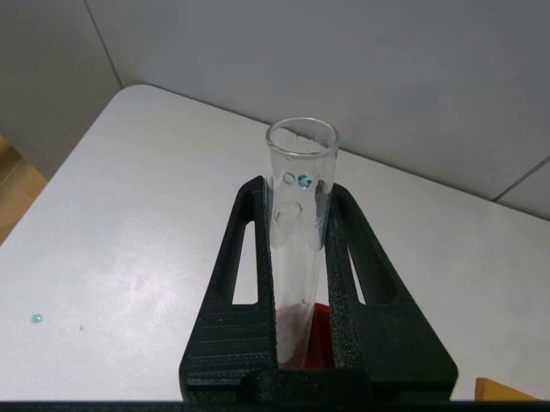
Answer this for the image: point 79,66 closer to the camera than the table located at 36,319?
No.
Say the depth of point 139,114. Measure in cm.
Approx. 37cm.
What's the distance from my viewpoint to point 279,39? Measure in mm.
Approx. 283mm.
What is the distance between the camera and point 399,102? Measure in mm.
Approx. 295mm.
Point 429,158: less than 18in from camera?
Yes.
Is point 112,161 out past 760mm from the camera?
No.
